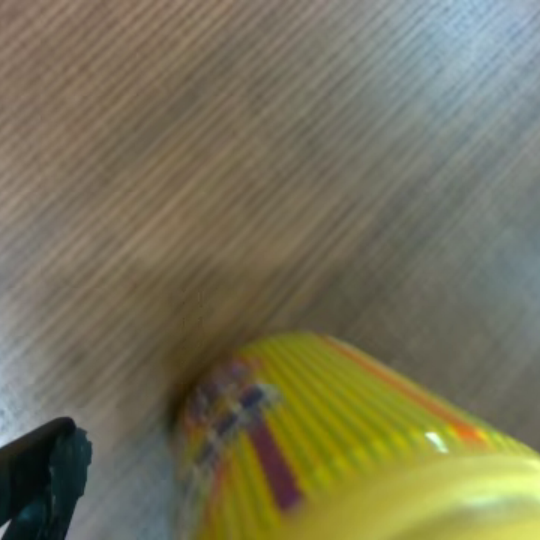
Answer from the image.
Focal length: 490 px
Straight-line range from the fingertips to the can near (326, 452): 39 millimetres.
